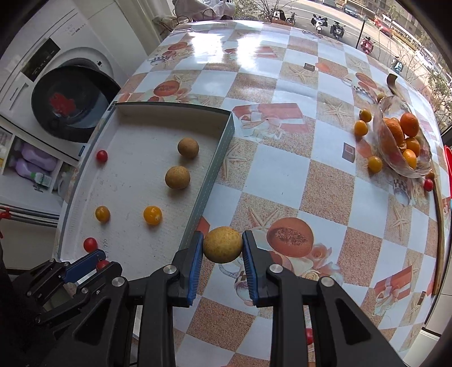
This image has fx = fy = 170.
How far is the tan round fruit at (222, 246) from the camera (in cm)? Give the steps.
Physical size ≈ 2.5 cm
Edges: (222, 226), (222, 263)
Size in the image = 263 - 226 = 37 px
Distance = focal length · physical size / size in the image = 170 · 2.5 / 37 = 11.5 cm
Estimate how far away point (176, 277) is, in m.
0.075
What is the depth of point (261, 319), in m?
0.152
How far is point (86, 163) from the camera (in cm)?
21.3
